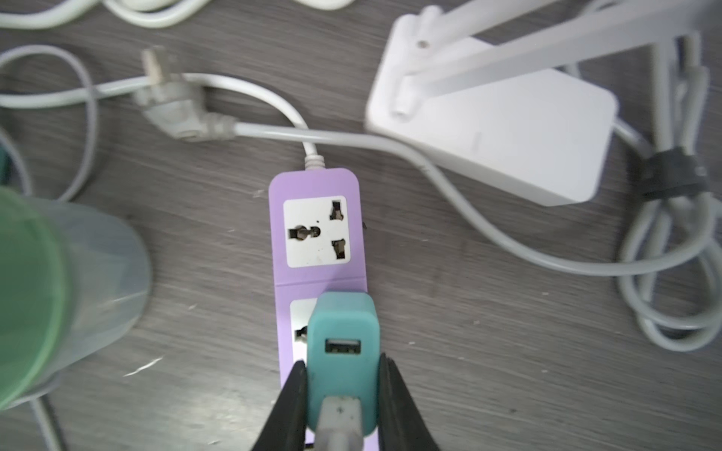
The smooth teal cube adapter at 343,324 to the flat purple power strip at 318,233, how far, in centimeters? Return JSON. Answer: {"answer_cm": 5.3}
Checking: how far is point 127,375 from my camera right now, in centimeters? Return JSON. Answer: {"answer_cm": 15.8}
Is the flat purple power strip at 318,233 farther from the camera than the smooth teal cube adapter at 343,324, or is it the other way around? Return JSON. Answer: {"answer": "flat purple power strip"}
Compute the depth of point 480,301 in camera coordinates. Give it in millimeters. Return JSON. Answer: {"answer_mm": 164}
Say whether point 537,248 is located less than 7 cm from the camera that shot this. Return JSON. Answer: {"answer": false}
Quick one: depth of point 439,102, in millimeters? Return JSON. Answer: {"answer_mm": 142}
